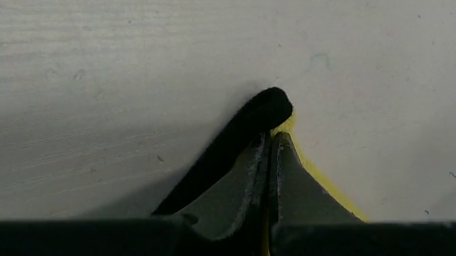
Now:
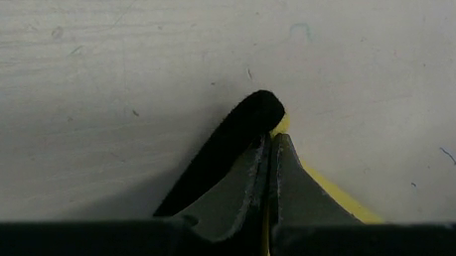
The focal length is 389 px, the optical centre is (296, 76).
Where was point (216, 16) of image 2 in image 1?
[239, 49]
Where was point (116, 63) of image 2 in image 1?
[140, 105]
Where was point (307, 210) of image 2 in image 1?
on the gripper
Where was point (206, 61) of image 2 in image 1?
[230, 97]
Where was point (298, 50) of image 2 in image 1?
[318, 81]
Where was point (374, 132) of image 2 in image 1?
[389, 161]
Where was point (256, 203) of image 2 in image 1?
on the gripper
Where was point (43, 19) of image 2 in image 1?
[64, 61]
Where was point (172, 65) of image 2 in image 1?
[196, 104]
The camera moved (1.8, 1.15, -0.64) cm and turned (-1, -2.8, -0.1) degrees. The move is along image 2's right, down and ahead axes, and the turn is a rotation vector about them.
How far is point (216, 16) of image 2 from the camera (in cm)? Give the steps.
In image 1: (239, 49)
Lens distortion: small
With the camera's turn undone = (239, 49) rotated by (1, 2.8, 0.1) degrees = (258, 42)
Shift in x = 258 − 216 = 42 px
Pixels from centre = 258 − 296 = -38 px
Depth = (focal length × move right − pixels from centre × move ahead) ÷ shift = (389 × 1.8 − (-38) × (-0.64)) ÷ 42 = (700.2 − 24.32) ÷ 42 = 675.88 ÷ 42 = 16.1 cm
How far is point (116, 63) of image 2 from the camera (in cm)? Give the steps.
In image 1: (140, 105)
Lens distortion: small
With the camera's turn undone = (140, 105) rotated by (1, 2.8, 0.1) degrees = (162, 97)
Shift in x = 162 − 116 = 46 px
Pixels from centre = 162 − 296 = -134 px
Depth = (focal length × move right − pixels from centre × move ahead) ÷ shift = (389 × 1.8 − (-134) × (-0.64)) ÷ 46 = (700.2 − 85.76) ÷ 46 = 614.44 ÷ 46 = 13.4 cm
